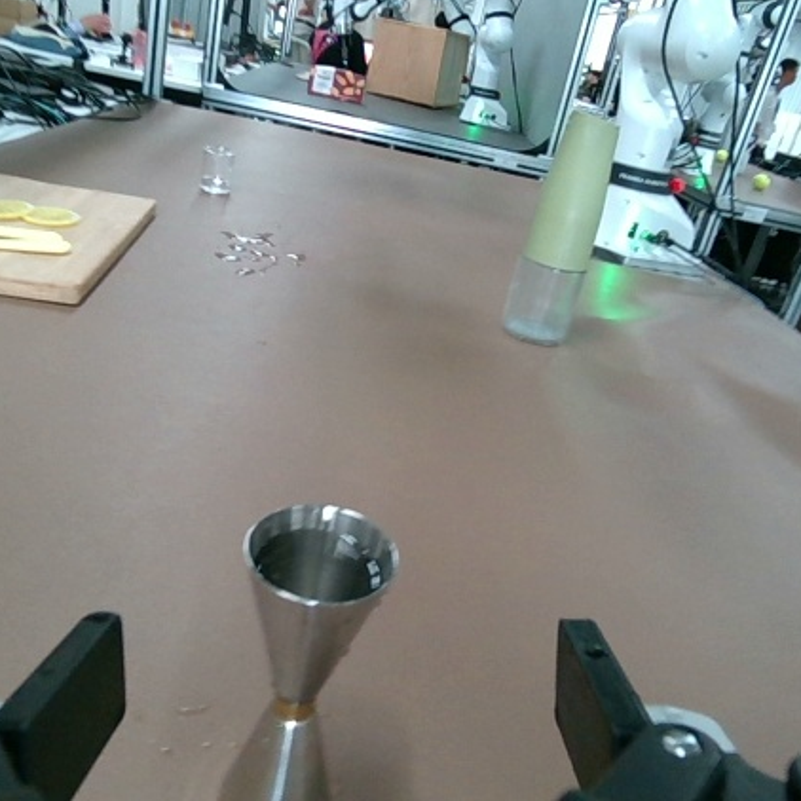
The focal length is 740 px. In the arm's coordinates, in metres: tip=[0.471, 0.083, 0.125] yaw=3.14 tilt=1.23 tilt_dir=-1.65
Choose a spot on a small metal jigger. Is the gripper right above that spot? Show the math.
Small metal jigger: at (321, 562)
Going straight down, the gripper lands: below the picture
Offset right in the picture ≈ -0.004 m
Offset up in the picture ≈ 0.071 m
Picture right, in the arm's axes = (cos(yaw), sin(yaw)) = (cos(3.14), sin(3.14)) = (-1.000, 0.002)
Picture up, in the arm's axes = (-sin(yaw), cos(yaw)) = (-0.002, -1.000)
Move = offset right × picture right + offset up × picture up = -0.004 × (-1.000, 0.002) + 0.071 × (-0.002, -1.000) = (0.004, -0.071) m
Target = tip + move = (0.471, 0.083) + (0.004, -0.071) = (0.475, 0.012) m
Length of the move = √(0.004² + (-0.071)²) = 0.071 m
Lined up (within 0.02 m)? 0.071 ≥ 0.02, so no
